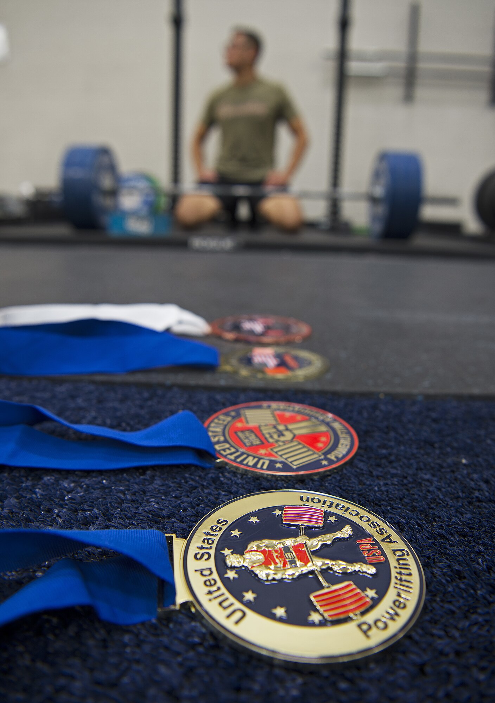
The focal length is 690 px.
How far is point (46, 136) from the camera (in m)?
5.14
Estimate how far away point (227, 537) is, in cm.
127.9
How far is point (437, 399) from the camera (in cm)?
157.5
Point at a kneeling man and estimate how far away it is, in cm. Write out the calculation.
Position in the image: (245, 143)
Endpoints: (234, 222), (252, 32)
Span in the image = √((252 − 234)² + (222 − 32)²) = 191 px
Real span ≈ 107.0 cm
Distance = focal length × real span ÷ span in the image = 690 × 107.0 ÷ 191 = 386.5 cm
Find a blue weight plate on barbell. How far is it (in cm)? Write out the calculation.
Position in the image: (395, 195)
Endpoints: (390, 238), (400, 152)
Span in the image = √((400 − 390)² + (238 − 152)²) = 87 px
Real span ≈ 42.1 cm
Distance = focal length × real span ÷ span in the image = 690 × 42.1 ÷ 87 = 333.9 cm
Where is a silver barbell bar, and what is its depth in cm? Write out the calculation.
Position in the image: (299, 193)
Endpoints: (162, 189), (458, 199)
Span in the image = √((458 − 162)² + (199 − 189)²) = 296 px
Real span ≈ 154.3 cm
Distance = focal length × real span ÷ span in the image = 690 × 154.3 ÷ 296 = 359.7 cm
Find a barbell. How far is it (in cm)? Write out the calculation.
Position in the image: (145, 193)
Endpoints: (64, 187), (458, 199)
Span in the image = √((458 − 64)² + (199 − 187)²) = 394 px
Real span ≈ 196.8 cm
Distance = focal length × real span ÷ span in the image = 690 × 196.8 ÷ 394 = 344.6 cm
